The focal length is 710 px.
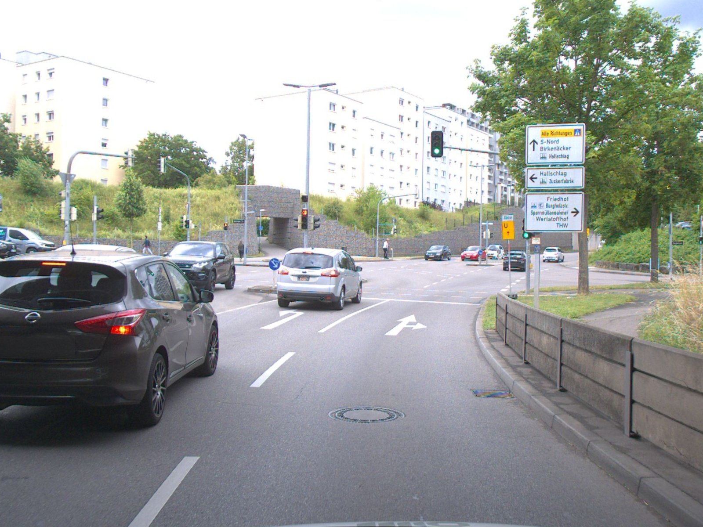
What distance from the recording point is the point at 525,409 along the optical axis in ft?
25.2

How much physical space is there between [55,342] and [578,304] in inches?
675

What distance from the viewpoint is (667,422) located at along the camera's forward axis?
5315 mm

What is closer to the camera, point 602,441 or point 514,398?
point 602,441

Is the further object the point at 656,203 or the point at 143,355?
the point at 656,203

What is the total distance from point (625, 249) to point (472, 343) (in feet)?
169

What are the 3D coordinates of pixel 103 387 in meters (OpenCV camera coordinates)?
(-1.96, 0.93, 5.67)

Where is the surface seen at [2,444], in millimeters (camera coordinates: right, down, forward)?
(-2774, 1374, 5749)

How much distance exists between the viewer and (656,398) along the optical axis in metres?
5.52

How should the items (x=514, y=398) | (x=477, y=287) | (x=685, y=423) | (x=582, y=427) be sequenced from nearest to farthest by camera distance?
(x=685, y=423), (x=582, y=427), (x=514, y=398), (x=477, y=287)

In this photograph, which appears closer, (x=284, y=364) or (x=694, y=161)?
(x=284, y=364)

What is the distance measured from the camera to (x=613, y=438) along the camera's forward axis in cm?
582

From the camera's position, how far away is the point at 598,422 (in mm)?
6399

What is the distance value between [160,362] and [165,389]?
385 mm

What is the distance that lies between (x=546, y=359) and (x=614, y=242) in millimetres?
59971

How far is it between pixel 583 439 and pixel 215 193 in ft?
221

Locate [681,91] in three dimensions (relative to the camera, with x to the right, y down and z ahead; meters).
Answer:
(10.05, -5.00, 21.23)

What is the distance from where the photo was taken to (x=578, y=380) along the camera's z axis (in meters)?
7.47

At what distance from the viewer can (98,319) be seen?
18.9 feet

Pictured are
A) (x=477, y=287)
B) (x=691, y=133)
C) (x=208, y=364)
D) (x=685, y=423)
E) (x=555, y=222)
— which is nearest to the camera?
(x=685, y=423)

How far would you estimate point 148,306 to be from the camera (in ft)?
21.4

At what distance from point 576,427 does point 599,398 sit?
65 centimetres

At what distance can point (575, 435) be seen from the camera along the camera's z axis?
20.9 feet
